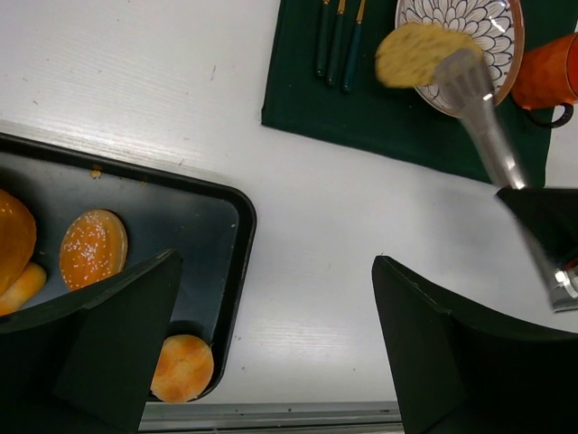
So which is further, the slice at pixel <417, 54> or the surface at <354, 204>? surface at <354, 204>
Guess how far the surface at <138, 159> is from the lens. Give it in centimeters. 36.4
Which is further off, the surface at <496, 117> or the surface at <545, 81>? surface at <545, 81>
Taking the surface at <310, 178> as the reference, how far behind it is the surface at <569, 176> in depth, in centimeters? 15.7
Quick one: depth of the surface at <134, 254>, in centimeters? 37.2
